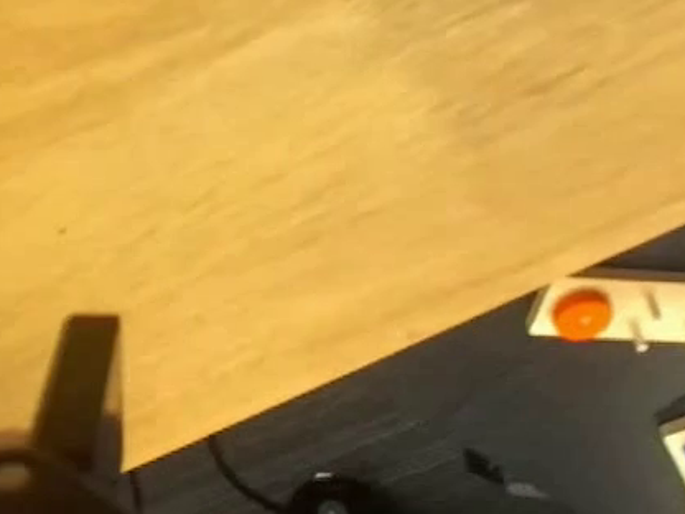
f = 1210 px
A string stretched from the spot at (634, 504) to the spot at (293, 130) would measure 82.8 cm.
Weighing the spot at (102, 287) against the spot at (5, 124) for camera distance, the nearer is the spot at (5, 124).
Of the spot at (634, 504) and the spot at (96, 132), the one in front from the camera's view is the spot at (96, 132).
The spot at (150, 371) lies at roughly 43.8 cm from the camera.
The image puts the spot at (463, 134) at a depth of 37.7 cm.
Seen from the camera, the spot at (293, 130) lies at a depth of 36.6 cm.
